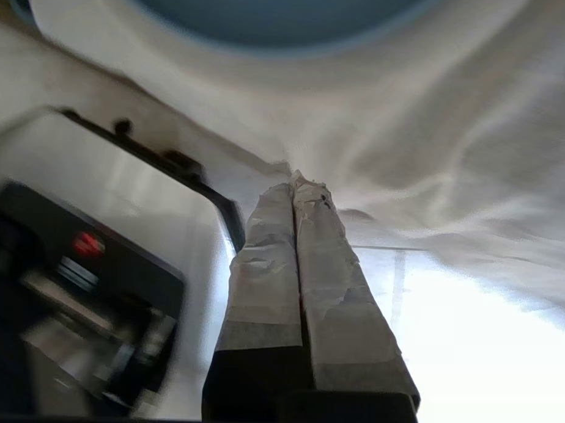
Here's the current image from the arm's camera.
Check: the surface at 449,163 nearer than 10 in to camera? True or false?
true

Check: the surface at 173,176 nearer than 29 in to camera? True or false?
true

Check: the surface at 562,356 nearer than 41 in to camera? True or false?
true

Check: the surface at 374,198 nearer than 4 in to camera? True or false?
false

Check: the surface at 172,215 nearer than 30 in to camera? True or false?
true

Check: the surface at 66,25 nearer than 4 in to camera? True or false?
false

